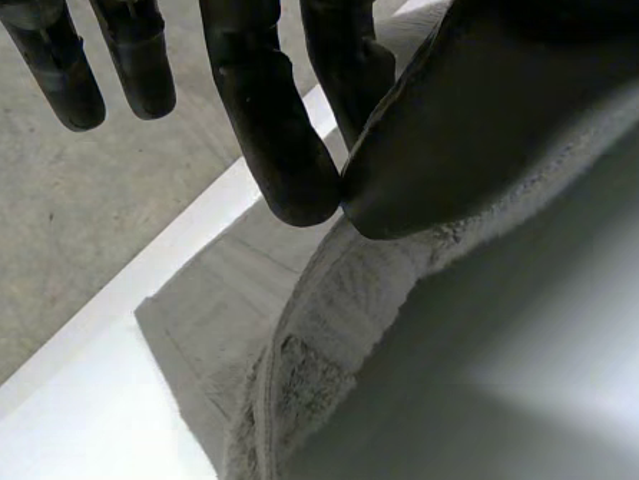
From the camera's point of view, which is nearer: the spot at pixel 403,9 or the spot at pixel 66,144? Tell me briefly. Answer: Going with the spot at pixel 66,144.
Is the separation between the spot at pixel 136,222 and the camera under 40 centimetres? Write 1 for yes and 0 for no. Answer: 0
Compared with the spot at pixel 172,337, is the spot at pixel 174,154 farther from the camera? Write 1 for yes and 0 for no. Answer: 1
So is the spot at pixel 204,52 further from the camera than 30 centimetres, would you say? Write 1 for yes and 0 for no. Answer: 1
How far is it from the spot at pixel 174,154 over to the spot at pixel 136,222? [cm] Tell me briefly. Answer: About 9.8 centimetres apart.
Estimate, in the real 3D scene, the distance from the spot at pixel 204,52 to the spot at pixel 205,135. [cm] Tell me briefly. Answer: Roughly 10.2 centimetres.
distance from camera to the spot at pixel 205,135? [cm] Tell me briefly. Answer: 72.6 centimetres or so.
